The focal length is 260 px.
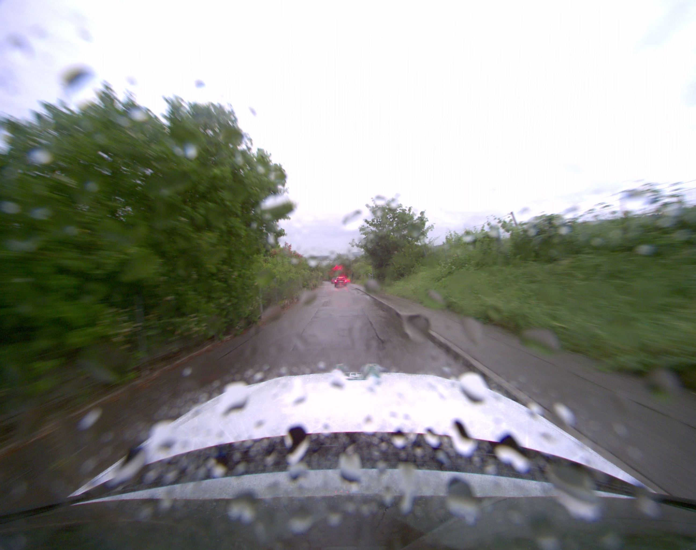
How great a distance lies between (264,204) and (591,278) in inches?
283

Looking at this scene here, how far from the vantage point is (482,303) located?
23.0 ft

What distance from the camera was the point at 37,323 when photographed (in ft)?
8.80

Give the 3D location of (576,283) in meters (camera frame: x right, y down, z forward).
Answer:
(4.65, 0.21, 5.40)

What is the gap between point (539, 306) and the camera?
5.53 metres

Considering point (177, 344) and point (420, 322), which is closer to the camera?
point (177, 344)

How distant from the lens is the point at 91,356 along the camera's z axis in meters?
3.03

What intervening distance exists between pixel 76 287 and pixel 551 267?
851 cm

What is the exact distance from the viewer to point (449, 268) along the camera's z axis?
13.6 meters

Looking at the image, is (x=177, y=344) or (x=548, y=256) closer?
(x=177, y=344)

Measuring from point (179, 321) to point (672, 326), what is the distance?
6.95 metres

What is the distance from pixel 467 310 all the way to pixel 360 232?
49.2ft

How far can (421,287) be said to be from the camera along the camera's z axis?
42.6 ft

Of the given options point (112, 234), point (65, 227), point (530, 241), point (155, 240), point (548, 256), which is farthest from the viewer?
point (530, 241)

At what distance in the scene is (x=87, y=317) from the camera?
9.08 feet

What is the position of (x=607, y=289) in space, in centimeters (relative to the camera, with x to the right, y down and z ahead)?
(475, 30, 485)

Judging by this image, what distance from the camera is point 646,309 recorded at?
3.99 metres

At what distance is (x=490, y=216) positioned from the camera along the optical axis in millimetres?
12577

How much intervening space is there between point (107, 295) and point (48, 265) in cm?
100

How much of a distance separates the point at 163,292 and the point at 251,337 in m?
2.81

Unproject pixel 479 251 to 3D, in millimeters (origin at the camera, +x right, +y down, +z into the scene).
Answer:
(5393, -933, 11094)

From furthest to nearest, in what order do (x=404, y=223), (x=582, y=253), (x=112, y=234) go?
(x=404, y=223) → (x=582, y=253) → (x=112, y=234)

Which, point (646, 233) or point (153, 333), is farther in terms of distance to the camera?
point (646, 233)
